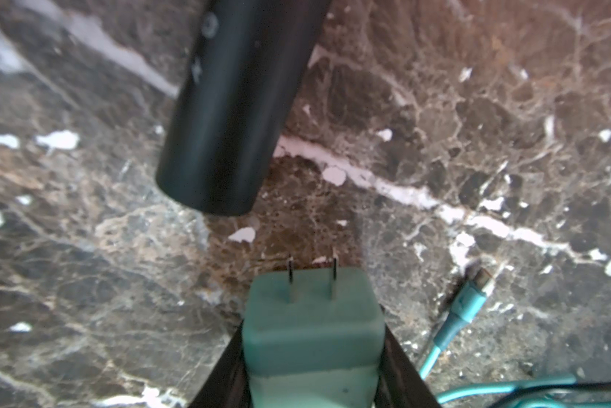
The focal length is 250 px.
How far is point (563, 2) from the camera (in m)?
0.078
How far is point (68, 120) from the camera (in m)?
0.064
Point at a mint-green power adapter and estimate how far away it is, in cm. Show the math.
Pixel: (314, 327)
Endpoints: (242, 341), (383, 341)
Apparent span = 383 - 242 = 141 px
Actual span ~ 4.0 cm
Depth = focal length * actual span / apparent span = 250 * 4.0 / 141 = 7.1 cm
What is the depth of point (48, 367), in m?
0.086
